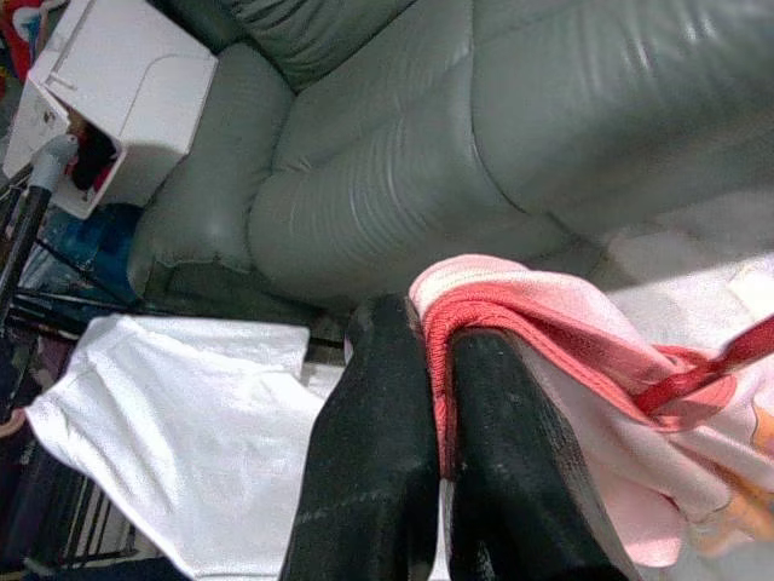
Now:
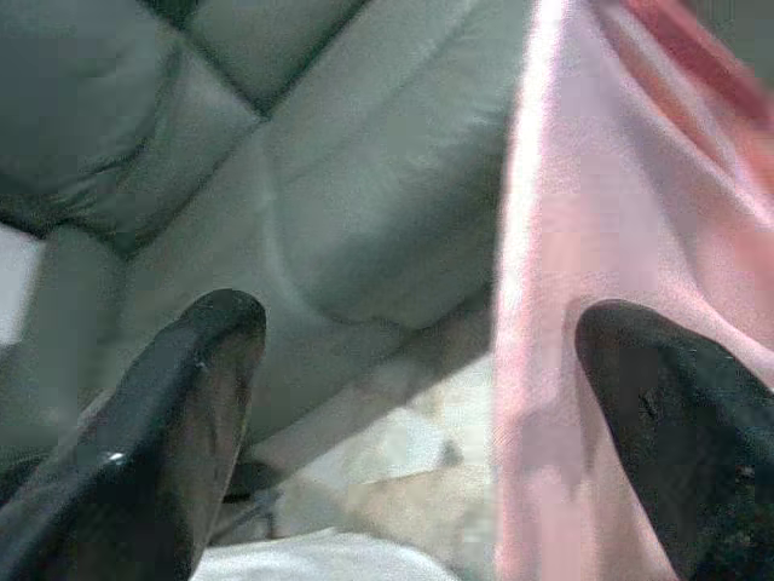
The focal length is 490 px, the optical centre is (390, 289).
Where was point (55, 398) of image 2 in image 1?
[216, 216]
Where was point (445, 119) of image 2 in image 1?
out of view
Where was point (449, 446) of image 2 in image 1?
hidden
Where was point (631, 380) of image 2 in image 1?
on the gripper
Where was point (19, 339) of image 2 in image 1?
[188, 151]
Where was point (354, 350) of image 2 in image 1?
[514, 242]
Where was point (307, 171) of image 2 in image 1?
[522, 24]
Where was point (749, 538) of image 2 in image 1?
on the gripper
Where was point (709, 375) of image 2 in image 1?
on the gripper
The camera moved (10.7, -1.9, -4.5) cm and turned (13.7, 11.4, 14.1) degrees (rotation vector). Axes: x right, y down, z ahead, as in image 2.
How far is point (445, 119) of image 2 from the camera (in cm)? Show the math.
Same point in image 1: out of view, so can't triangulate
Depth by eye ~ 63.5 cm
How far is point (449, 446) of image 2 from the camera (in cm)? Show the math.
Same point in image 1: hidden, so can't triangulate
Depth by eye ~ 93.3 cm
